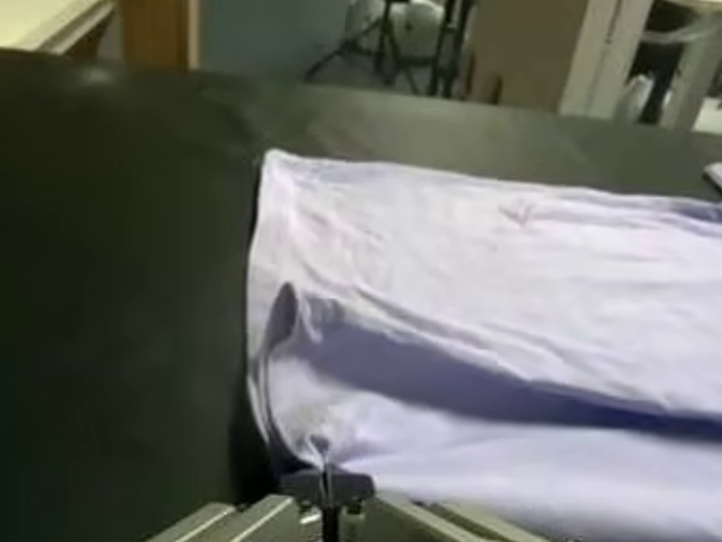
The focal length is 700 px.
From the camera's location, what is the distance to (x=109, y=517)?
0.718ft

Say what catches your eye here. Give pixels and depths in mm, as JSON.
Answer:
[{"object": "pinched cloth", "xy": [316, 452], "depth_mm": 260}]

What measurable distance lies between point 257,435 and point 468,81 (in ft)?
6.000

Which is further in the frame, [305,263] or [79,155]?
[79,155]

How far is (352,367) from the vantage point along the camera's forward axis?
11.43 inches

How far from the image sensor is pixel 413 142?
1.808 ft

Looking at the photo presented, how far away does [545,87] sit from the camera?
57.72 inches

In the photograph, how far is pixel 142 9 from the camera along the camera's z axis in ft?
3.674

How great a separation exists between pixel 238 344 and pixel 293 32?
13.317 feet

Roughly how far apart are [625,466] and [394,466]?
0.309ft

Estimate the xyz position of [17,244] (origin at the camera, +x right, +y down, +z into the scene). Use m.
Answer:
(-0.179, -0.014, 0.349)

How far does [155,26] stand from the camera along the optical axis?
1.116m

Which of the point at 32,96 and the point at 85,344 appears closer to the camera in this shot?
the point at 85,344

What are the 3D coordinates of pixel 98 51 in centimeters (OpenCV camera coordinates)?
(-43.7, -36.2, 113.9)

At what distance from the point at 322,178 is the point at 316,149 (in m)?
0.063

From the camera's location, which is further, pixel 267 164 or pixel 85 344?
pixel 267 164

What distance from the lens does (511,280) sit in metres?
0.384

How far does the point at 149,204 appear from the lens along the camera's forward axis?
0.409 metres
